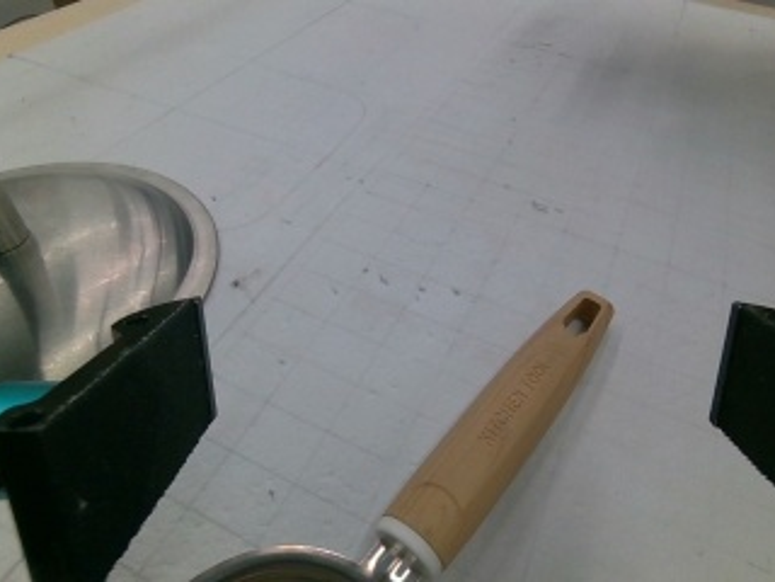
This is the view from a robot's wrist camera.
The span of the handle seen at <449, 493> from edge to edge is 22 mm.
In this image, the depth of the handle seen at <449, 493> is roughly 141 mm.
